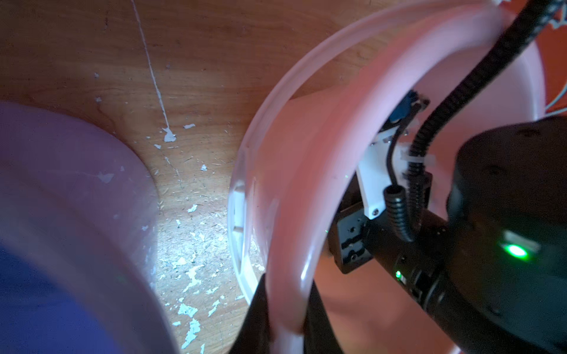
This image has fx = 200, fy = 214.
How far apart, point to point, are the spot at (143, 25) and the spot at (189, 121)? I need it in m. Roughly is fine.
Around 0.08 meters.
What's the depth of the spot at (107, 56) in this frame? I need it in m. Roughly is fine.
About 0.16 meters.
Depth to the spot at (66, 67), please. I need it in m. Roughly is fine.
Maybe 0.16 meters.
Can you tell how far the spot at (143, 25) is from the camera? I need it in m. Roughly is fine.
It's about 0.17 meters away.
